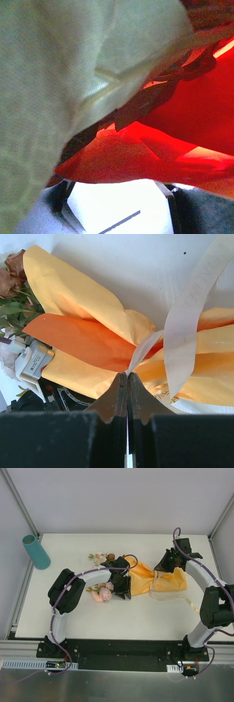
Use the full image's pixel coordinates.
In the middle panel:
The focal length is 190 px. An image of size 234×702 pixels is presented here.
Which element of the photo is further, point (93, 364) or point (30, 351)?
point (30, 351)

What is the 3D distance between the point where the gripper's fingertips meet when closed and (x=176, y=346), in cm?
5.6

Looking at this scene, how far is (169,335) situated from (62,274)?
146mm

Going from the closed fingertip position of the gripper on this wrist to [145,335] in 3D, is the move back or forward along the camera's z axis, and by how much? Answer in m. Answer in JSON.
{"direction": "forward", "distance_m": 0.055}

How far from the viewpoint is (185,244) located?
0.192m

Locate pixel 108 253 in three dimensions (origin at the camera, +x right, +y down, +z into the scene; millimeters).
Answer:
(-10, -126, 247)

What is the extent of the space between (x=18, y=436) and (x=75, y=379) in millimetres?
207

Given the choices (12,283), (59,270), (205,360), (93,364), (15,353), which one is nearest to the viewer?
(205,360)

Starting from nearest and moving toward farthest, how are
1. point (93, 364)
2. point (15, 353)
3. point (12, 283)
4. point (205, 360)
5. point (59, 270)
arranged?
point (205, 360) → point (93, 364) → point (59, 270) → point (15, 353) → point (12, 283)

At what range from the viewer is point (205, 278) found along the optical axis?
182mm

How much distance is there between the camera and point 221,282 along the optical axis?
180mm

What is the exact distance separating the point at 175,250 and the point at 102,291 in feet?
0.300

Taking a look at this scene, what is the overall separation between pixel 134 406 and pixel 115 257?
0.218 metres

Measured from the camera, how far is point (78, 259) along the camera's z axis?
28.1 cm

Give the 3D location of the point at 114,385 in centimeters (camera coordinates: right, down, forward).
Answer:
(-0.1, 2.0, 11.0)

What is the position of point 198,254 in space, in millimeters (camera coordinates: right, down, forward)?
(82, -97, 186)

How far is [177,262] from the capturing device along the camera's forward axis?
0.202 m

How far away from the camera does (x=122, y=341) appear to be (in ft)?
0.694

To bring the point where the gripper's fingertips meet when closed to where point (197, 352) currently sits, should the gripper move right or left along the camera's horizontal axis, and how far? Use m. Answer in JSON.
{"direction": "right", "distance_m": 0.064}

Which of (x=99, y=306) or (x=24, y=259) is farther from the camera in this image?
(x=24, y=259)

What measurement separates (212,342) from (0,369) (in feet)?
2.202

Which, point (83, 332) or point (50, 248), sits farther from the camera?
point (50, 248)

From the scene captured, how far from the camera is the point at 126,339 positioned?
0.202 m

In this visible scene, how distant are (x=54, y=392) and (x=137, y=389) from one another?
183mm

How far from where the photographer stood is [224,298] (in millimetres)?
184

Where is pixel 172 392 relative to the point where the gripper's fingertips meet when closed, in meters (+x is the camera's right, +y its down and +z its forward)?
(0.044, 0.019, 0.027)

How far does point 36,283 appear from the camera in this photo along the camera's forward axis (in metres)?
0.242
